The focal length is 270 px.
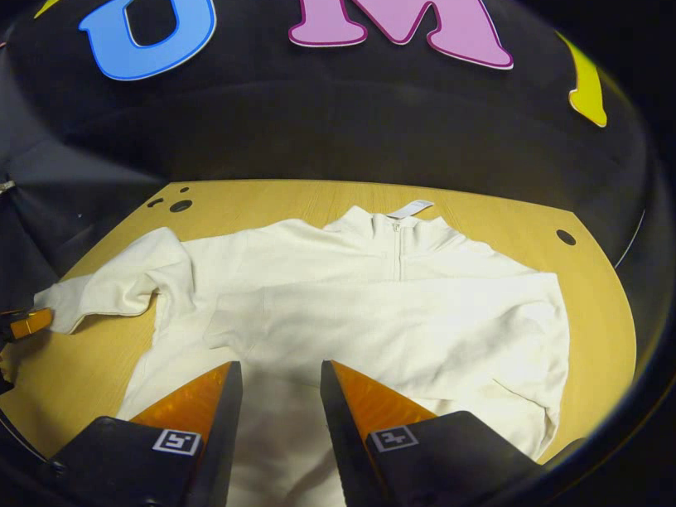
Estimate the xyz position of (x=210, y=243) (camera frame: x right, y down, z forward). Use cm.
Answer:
(-9.0, -0.8, 17.2)

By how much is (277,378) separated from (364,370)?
3.5 cm

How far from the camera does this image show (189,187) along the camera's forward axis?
248 millimetres

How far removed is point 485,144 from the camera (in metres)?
0.18

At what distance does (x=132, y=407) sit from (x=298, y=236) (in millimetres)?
150

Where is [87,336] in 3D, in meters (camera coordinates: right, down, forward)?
(-0.148, 0.061, 0.100)

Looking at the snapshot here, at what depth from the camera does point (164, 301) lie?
12.6cm

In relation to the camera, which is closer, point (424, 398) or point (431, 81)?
point (424, 398)

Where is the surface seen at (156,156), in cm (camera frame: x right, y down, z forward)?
(-18.3, -11.9, 21.3)

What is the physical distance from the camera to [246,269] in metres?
0.15

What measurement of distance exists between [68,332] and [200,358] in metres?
0.11

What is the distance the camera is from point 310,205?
0.694 ft

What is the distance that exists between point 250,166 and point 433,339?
0.22 meters

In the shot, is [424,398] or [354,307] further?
[354,307]

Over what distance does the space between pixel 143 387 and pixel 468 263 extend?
184 mm

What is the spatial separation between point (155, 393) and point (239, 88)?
22.5 cm

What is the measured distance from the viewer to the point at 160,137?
192mm

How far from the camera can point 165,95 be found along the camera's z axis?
0.15 m

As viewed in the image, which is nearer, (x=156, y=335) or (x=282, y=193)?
(x=156, y=335)

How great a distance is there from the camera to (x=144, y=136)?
0.19 metres

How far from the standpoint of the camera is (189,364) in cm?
9.5
